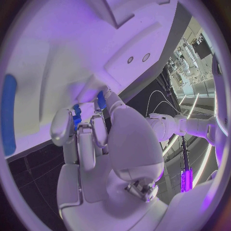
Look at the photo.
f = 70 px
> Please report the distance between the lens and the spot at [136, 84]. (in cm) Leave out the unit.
28.3
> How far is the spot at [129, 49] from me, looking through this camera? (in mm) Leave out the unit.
74
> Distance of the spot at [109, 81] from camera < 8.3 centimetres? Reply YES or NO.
NO.
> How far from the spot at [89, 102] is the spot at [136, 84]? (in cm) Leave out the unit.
23.8
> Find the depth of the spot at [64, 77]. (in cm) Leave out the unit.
5.6
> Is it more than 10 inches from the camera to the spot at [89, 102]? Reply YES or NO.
NO.
